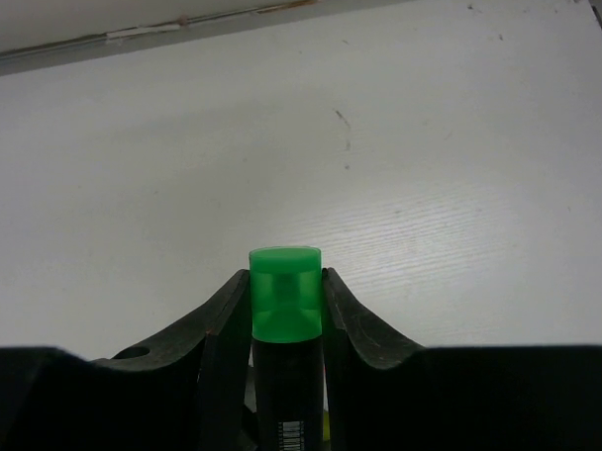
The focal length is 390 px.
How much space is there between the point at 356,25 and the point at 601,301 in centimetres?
32.9

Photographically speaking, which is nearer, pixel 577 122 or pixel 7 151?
pixel 577 122

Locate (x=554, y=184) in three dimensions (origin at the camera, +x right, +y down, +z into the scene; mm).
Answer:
(216, -35, 329)

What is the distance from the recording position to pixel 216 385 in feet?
0.25

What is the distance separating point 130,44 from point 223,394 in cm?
43.4

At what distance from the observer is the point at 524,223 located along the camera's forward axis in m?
0.32

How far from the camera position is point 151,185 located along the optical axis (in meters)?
0.36

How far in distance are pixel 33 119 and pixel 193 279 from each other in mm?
243

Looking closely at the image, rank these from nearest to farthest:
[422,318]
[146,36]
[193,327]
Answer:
1. [193,327]
2. [422,318]
3. [146,36]

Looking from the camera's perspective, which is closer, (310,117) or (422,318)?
(422,318)

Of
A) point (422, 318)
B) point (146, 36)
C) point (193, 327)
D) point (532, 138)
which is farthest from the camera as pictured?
point (146, 36)

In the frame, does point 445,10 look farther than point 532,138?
Yes

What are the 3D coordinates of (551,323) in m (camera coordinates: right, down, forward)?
(0.193, 0.076, 0.299)

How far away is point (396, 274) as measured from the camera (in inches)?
12.53

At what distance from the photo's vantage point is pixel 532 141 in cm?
34.2

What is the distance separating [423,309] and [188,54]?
13.08 inches

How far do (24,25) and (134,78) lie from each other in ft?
0.43

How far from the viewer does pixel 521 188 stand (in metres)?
0.33

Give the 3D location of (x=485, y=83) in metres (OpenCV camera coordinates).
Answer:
(0.172, -0.132, 0.362)

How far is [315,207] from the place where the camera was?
340 mm

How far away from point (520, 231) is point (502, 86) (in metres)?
0.14

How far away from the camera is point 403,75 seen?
0.37 metres

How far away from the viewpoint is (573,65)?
0.36 metres
